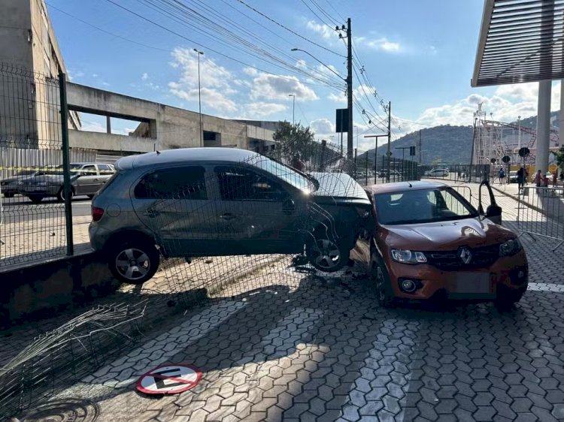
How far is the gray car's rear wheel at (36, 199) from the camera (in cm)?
848.8
